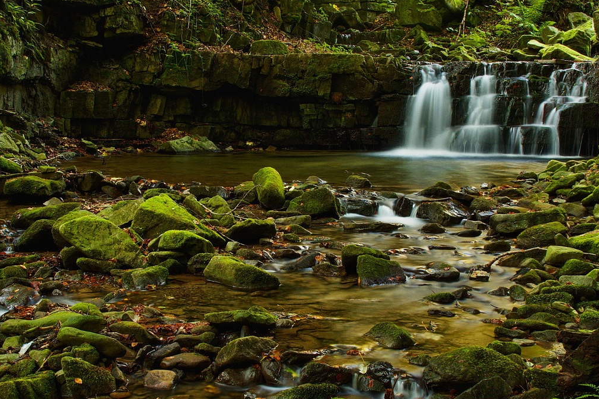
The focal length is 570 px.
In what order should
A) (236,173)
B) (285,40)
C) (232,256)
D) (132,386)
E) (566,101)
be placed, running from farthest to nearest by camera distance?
(285,40)
(566,101)
(236,173)
(232,256)
(132,386)

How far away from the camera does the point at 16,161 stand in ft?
37.0

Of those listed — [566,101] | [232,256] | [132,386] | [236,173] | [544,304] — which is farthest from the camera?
[566,101]

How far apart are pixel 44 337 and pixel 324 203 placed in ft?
20.0

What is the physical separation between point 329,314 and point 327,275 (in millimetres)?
1295

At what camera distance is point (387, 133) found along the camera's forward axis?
20.1 meters

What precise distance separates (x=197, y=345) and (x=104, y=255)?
275 cm

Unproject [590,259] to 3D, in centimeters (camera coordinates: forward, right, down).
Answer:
(623, 315, 66)

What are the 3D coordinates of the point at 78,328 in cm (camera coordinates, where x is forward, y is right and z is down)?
(427, -168, 98)

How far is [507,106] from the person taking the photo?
18.0m

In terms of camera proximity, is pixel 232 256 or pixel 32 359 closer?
pixel 32 359

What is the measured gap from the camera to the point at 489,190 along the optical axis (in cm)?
1165

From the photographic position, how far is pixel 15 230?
7770mm

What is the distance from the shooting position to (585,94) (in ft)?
56.0

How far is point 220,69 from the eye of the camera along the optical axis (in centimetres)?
1945

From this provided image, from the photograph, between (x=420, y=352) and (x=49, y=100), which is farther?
(x=49, y=100)

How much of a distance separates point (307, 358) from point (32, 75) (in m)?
15.0

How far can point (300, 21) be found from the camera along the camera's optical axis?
2461 centimetres

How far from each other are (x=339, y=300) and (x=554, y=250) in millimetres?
2657

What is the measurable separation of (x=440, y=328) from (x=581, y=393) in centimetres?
175

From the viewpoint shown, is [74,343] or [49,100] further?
[49,100]

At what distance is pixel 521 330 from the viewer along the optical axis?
4641 millimetres

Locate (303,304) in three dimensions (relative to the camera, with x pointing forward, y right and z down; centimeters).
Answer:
(555, 4, 103)
